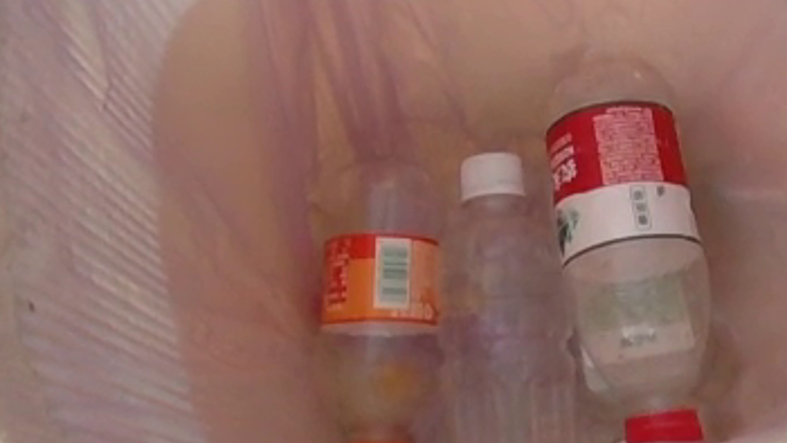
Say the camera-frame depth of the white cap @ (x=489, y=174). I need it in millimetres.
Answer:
416 mm
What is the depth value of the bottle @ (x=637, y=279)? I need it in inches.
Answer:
14.7 in
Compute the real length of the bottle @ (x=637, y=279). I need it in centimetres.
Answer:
17.5 cm
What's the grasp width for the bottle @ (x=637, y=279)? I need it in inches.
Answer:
2.4 in
